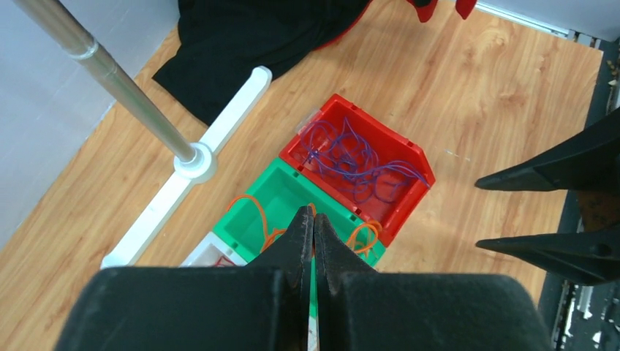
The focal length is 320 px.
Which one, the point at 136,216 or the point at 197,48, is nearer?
the point at 136,216

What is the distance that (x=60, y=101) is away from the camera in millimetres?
438

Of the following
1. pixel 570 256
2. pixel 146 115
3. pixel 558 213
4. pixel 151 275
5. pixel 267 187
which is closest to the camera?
pixel 151 275

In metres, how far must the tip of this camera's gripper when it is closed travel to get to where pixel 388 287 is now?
0.116

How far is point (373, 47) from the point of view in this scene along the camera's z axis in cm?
54.5

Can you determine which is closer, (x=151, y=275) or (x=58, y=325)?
(x=151, y=275)

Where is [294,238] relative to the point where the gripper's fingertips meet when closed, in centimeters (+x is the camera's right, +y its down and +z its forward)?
(-0.6, 0.1, -4.3)

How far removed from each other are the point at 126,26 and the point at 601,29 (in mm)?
817

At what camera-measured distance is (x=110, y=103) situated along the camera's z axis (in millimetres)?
513

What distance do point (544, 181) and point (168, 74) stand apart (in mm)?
525

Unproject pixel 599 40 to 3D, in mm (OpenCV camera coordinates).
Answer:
(513, -249, 564)

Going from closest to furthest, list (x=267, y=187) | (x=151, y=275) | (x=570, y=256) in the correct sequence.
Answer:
(x=151, y=275) < (x=570, y=256) < (x=267, y=187)

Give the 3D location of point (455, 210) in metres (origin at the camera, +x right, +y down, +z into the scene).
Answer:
(0.202, 0.045, 0.454)

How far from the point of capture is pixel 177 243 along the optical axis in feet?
1.471

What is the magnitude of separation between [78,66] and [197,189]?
237mm

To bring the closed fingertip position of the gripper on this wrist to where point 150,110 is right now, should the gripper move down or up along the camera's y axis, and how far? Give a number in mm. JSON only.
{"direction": "up", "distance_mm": 88}

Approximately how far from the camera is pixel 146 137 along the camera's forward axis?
501 millimetres

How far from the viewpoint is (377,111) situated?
0.507m

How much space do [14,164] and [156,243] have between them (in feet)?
0.692

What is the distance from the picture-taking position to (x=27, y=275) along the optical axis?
438mm

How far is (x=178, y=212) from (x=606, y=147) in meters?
0.475

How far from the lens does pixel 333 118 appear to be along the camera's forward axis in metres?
0.441

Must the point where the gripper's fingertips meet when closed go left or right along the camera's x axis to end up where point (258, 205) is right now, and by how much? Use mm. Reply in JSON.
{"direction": "left", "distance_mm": 71}

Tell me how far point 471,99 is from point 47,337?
2.301 feet

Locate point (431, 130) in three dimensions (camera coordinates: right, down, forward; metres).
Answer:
(0.182, -0.076, 0.494)

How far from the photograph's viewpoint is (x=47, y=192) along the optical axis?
0.475m

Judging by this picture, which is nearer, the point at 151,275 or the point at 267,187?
the point at 151,275
